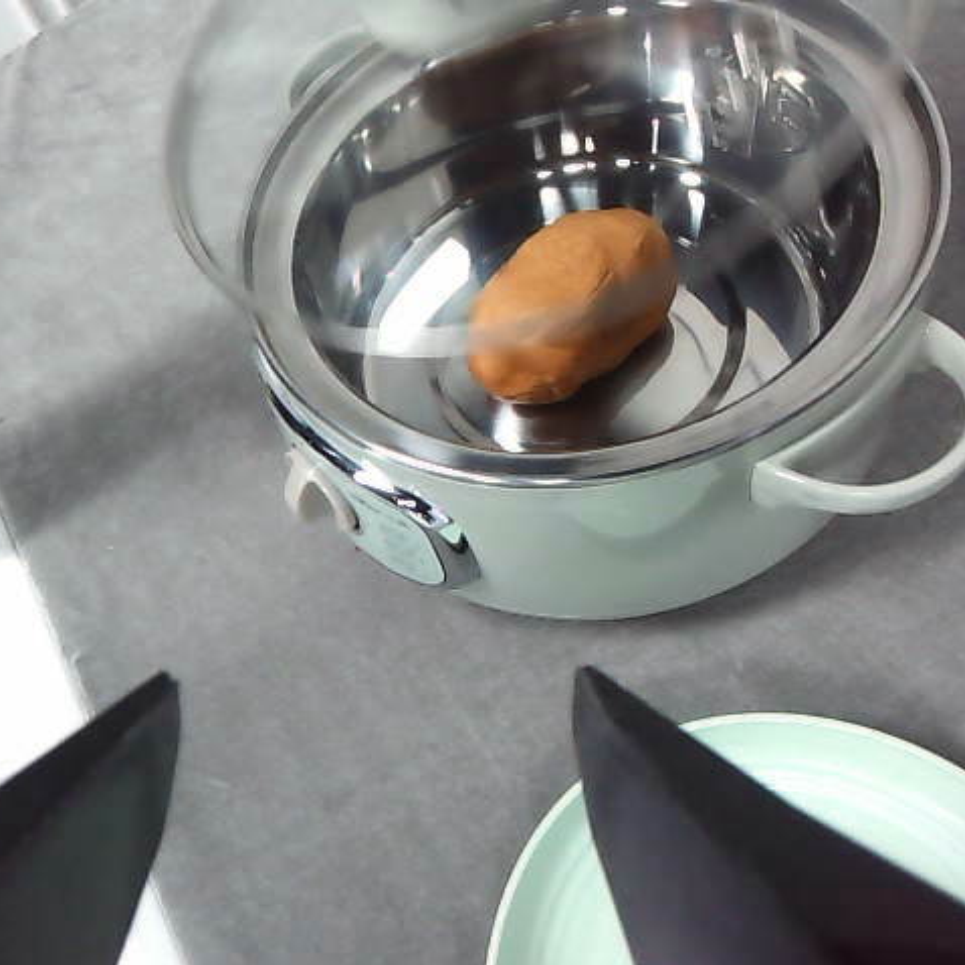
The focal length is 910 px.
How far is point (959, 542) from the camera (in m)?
0.361
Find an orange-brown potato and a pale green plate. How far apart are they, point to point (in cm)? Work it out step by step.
Orange-brown potato: at (586, 287), depth ≈ 34.0 cm
Pale green plate: at (905, 802), depth ≈ 31.4 cm
Offset in the image plane ≈ 20.9 cm
Depth offset = 34.0 − 31.4 = 2.6 cm
Total distance = √(offset in the image plane² + depth offset²) = √(20.9² + 2.6²) = 21.1 cm
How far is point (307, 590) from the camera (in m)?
0.425
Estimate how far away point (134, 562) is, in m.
0.458
